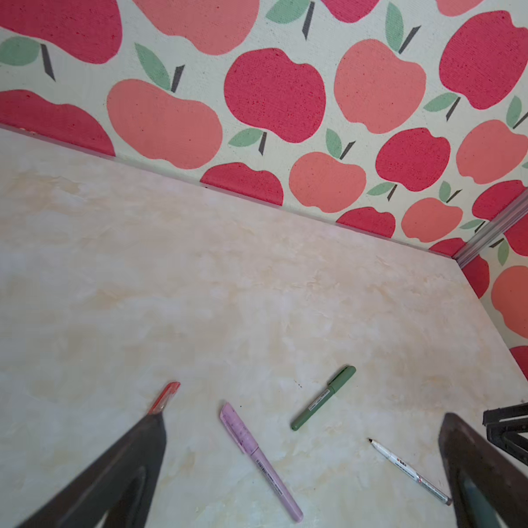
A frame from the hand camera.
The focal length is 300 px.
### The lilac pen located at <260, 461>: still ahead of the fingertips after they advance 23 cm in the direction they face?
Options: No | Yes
No

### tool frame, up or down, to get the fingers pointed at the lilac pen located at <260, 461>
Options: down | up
down

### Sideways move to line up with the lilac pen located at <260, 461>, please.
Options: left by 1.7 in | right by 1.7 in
left by 1.7 in

